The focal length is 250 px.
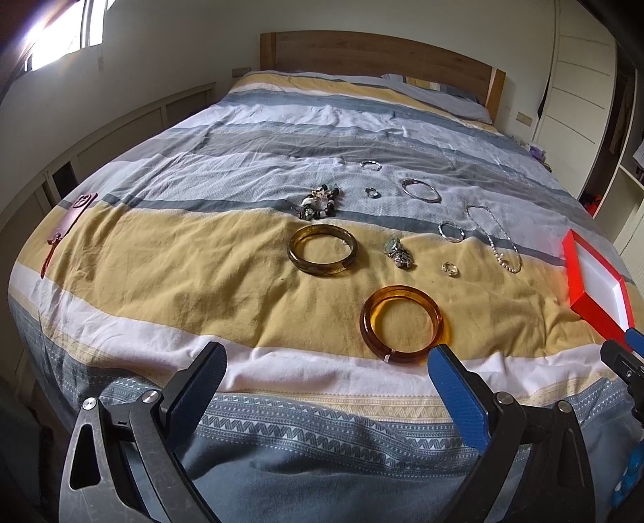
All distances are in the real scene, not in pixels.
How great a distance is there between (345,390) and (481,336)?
5.55 inches

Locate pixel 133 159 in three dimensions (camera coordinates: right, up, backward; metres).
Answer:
(-0.519, 0.308, -0.457)

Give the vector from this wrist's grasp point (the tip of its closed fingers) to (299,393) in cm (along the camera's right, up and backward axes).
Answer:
(-2.1, -5.4, -3.9)

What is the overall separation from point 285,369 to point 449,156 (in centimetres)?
65.3

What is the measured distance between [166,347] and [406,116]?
1.119 metres

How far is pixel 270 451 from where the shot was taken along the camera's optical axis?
0.396 feet

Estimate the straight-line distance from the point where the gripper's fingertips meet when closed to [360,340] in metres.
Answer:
0.081

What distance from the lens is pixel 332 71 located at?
1.351 meters

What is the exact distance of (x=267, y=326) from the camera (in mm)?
211

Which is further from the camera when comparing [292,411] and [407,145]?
[407,145]

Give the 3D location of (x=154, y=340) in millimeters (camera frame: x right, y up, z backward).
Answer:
(-158, -60, -182)

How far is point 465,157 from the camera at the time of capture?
1.905ft

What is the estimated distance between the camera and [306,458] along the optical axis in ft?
0.386

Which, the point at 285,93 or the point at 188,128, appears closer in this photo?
the point at 188,128

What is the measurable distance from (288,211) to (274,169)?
129mm

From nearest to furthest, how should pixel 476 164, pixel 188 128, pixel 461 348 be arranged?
pixel 461 348 < pixel 476 164 < pixel 188 128

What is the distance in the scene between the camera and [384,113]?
852 mm

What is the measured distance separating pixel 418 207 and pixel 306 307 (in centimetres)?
23.4

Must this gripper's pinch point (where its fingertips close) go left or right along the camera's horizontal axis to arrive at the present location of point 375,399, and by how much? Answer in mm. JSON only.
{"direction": "right", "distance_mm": 35}

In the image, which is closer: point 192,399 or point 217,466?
point 192,399

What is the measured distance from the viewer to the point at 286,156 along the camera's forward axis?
443 mm

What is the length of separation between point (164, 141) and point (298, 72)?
1.289 metres

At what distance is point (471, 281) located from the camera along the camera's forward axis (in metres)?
0.250

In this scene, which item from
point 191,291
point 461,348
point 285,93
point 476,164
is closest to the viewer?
point 461,348

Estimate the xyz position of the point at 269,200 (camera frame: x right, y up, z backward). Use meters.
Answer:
(-0.079, 0.101, -0.325)

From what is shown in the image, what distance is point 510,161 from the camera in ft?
2.269

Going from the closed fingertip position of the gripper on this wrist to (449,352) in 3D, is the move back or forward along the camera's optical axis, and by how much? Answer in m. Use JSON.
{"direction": "back", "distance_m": 0.032}
